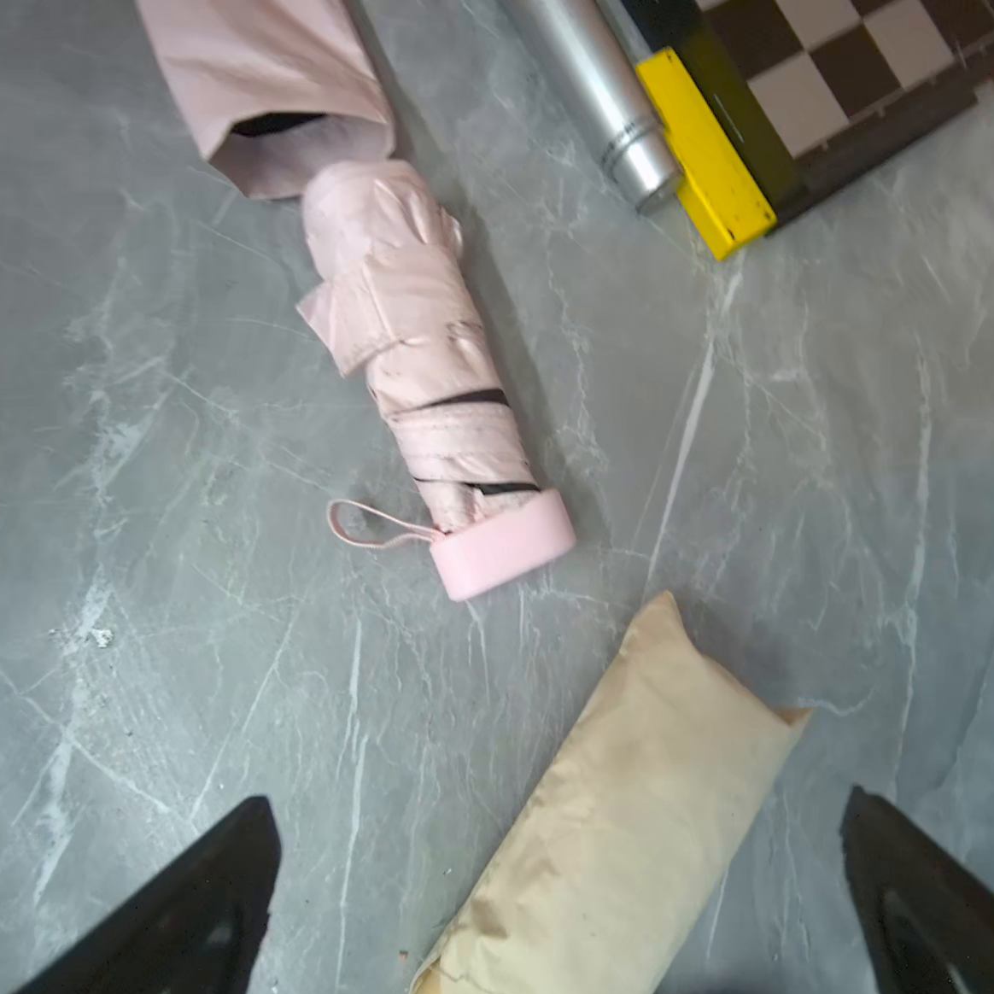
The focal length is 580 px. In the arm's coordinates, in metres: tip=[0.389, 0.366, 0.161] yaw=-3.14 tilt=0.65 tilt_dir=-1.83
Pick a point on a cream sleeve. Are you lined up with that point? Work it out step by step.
Cream sleeve: pixel (630, 825)
Where the gripper would land if lowered vertically: (501, 695)
Offset right in the picture ~ 0.043 m
Offset up in the picture ~ -0.037 m
Picture right, in the arm's axes = (cos(yaw), sin(yaw)) = (cos(-3.14), sin(-3.14)) = (-1.000, -0.002)
Picture up, in the arm's axes = (-sin(yaw), cos(yaw)) = (0.002, -1.000)
Move = offset right * picture right + offset up * picture up = 0.043 * (-1.000, -0.002) + (-0.037) * (0.002, -1.000) = (-0.043, 0.037) m
New position = tip + move = (0.389, 0.366) + (-0.043, 0.037) = (0.346, 0.403) m
Distance to move = sqrt((-0.043)**2 + 0.037**2) = 0.057 m
Lined up (within 0.02 m)? 0.057 >= 0.02, so no
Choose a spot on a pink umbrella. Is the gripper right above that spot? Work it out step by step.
Pink umbrella: pixel (427, 372)
Where the gripper would land if lowered vertically: (501, 695)
Offset right in the picture ~ -0.033 m
Offset up in the picture ~ 0.112 m
Picture right, in the arm's axes = (cos(yaw), sin(yaw)) = (cos(-3.14), sin(-3.14)) = (-1.000, -0.002)
Picture up, in the arm's axes = (-sin(yaw), cos(yaw)) = (0.002, -1.000)
Move = offset right * picture right + offset up * picture up = -0.033 * (-1.000, -0.002) + 0.112 * (0.002, -1.000) = (0.033, -0.112) m
New position = tip + move = (0.389, 0.366) + (0.033, -0.112) = (0.422, 0.254) m
Distance to move = sqrt(0.033**2 + (-0.112)**2) = 0.117 m
Lined up (within 0.02 m)? 0.117 >= 0.02, so no
